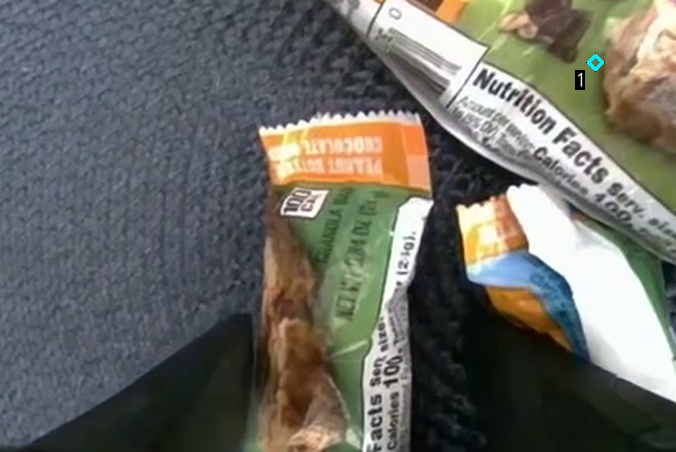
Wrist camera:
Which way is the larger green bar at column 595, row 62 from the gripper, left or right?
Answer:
right
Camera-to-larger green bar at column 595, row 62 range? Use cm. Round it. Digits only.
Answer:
8
